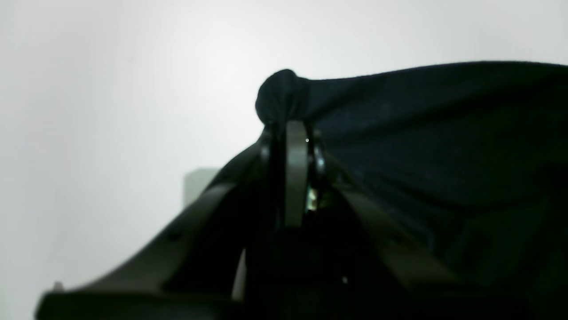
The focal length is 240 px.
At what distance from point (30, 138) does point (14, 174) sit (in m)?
0.018

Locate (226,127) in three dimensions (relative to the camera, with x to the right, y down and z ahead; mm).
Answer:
(-31, -17, 120)

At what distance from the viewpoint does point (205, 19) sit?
4.91 inches

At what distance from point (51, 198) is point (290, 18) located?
150 mm

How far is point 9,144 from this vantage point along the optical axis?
0.115m

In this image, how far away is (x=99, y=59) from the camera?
120 millimetres

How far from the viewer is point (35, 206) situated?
0.113 meters

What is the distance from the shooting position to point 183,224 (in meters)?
0.065

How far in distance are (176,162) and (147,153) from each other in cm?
1.5

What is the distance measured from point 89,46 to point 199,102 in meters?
0.063

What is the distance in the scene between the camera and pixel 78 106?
118 mm

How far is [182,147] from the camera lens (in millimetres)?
118

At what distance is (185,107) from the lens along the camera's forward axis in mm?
119

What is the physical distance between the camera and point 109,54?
121 mm

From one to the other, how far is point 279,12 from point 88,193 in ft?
0.435

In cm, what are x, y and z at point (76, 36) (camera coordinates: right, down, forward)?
(-10.8, -6.4, 12.1)

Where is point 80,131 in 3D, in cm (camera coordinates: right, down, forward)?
(-10.3, -1.5, 11.7)

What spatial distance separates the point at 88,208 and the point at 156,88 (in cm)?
6.6
